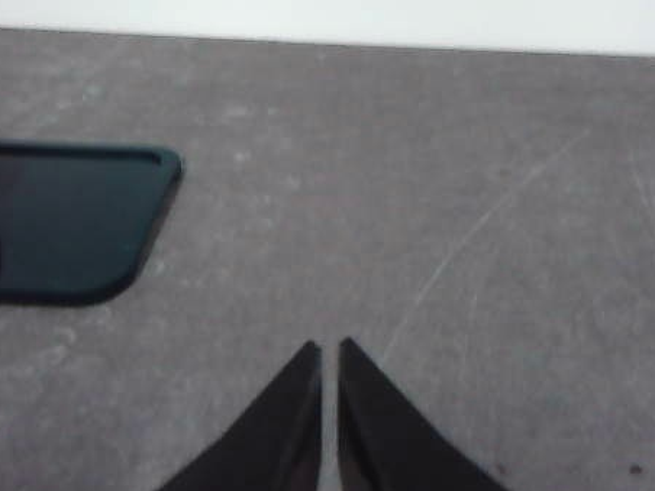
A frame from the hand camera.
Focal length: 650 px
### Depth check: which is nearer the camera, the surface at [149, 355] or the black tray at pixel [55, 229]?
It's the surface at [149, 355].

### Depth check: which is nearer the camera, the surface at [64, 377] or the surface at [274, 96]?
It's the surface at [64, 377].

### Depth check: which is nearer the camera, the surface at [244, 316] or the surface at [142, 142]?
It's the surface at [244, 316].

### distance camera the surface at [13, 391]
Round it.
28 centimeters.

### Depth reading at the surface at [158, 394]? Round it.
It's about 28 centimeters away.

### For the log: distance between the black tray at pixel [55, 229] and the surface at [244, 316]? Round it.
I get 13 centimeters.

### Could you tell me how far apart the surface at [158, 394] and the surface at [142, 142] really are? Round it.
It comes to 24 centimeters.

